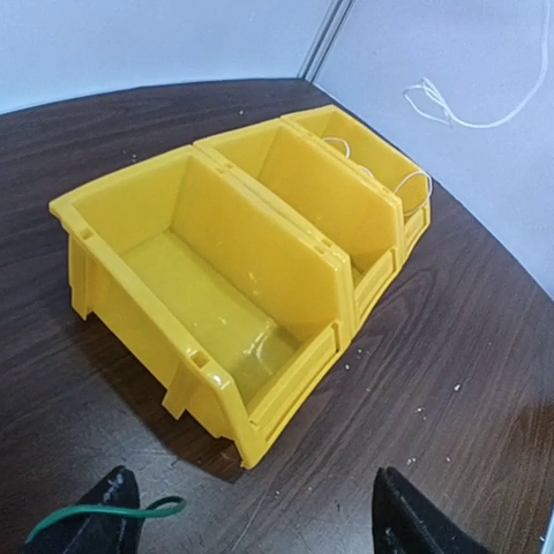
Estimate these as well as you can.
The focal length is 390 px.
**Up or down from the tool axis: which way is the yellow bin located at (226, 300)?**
Down.

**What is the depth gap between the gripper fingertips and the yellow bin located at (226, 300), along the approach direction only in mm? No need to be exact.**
Approximately 199 millimetres.

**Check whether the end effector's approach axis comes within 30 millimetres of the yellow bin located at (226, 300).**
no

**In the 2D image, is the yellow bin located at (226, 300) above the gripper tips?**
Yes.

